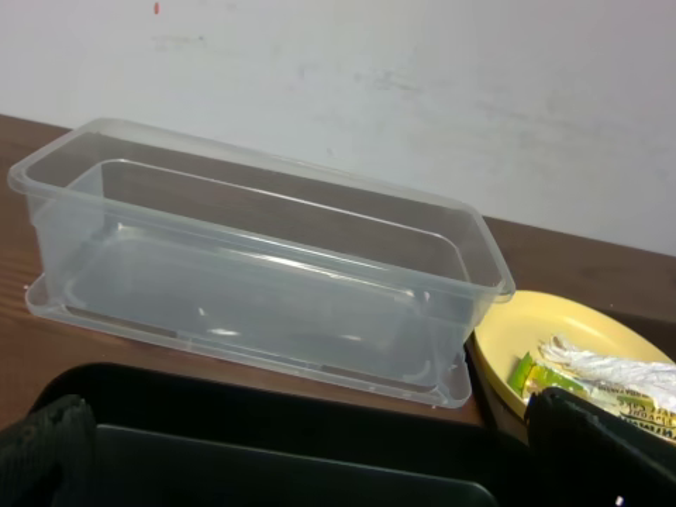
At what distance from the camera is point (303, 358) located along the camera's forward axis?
0.326m

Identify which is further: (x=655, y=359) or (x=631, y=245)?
(x=631, y=245)

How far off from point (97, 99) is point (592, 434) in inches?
24.56

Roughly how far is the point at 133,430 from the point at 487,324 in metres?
0.297

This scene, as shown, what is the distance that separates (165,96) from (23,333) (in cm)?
35.6

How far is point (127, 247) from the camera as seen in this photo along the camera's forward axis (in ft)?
0.940

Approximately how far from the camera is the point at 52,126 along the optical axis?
1.865ft

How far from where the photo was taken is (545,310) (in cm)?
44.6

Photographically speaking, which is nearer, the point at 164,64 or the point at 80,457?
the point at 80,457

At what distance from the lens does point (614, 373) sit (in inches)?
14.57

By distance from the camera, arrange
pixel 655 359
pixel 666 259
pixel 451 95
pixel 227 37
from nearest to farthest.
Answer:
pixel 655 359 < pixel 227 37 < pixel 451 95 < pixel 666 259

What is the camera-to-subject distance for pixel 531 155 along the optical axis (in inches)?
23.52

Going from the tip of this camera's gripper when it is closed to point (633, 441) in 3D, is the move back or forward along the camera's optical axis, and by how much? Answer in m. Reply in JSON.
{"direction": "back", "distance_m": 0.022}

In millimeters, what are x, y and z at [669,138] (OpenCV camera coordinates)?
(409, -142, 590)

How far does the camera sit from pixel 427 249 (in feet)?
1.299

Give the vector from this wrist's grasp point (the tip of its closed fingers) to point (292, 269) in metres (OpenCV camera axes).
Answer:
(-0.021, -0.024, 0.188)

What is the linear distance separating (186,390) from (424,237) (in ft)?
0.763

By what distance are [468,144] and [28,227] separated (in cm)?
49.5

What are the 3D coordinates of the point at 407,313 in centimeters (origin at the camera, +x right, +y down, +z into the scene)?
(4.4, 3.8, 29.5)

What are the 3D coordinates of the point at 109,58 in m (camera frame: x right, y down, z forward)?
(-0.273, -0.233, 0.525)

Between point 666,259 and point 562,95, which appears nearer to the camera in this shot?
point 562,95

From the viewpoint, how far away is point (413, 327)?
12.06 inches

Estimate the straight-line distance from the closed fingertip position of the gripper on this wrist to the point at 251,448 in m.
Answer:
0.190

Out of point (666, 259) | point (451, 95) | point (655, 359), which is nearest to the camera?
point (655, 359)

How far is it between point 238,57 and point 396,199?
28.2 centimetres

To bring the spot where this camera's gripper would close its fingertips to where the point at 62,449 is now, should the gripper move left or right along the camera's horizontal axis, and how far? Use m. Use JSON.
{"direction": "left", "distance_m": 0.044}

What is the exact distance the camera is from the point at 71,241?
0.287 m
